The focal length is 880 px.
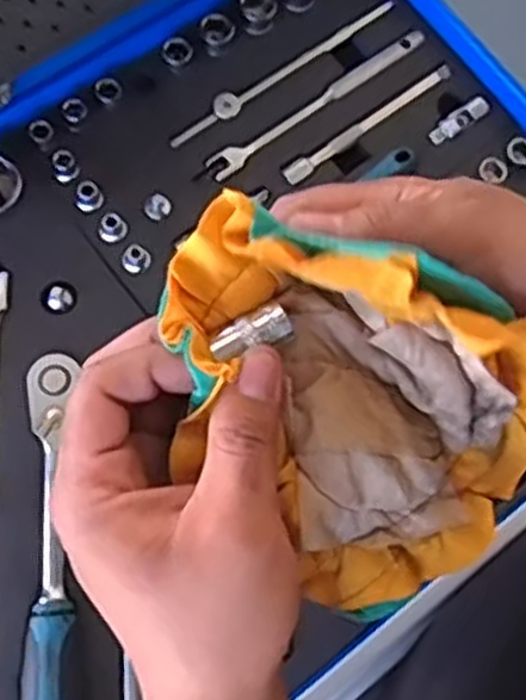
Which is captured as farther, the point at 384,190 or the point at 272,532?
the point at 384,190

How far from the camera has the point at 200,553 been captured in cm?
27.2

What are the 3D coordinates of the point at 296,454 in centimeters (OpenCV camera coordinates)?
(1.2, 3.7, 30.7)

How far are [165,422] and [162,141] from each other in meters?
0.299

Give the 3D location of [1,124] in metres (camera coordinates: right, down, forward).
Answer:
(-0.167, -0.144, 0.564)

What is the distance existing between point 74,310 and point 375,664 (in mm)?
274

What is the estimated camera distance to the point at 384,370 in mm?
316

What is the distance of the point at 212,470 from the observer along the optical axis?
0.925 ft

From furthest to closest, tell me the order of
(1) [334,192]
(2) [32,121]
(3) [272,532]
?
1. (2) [32,121]
2. (1) [334,192]
3. (3) [272,532]

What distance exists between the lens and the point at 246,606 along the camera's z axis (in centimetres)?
27.4

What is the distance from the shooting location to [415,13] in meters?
0.625

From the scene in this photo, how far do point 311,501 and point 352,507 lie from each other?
1.7 cm

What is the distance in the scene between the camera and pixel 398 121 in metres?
0.600

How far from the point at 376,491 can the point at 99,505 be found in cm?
9.8

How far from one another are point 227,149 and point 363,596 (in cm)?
34.5

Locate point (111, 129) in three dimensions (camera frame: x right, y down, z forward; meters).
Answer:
(-0.099, -0.144, 0.575)

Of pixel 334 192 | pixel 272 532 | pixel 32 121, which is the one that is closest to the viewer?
pixel 272 532

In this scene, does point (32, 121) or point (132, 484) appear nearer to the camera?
point (132, 484)

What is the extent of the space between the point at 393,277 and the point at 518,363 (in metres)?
0.066

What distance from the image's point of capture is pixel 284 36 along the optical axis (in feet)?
2.005

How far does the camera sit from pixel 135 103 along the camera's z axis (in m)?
0.585

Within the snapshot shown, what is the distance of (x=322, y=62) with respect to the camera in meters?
0.607
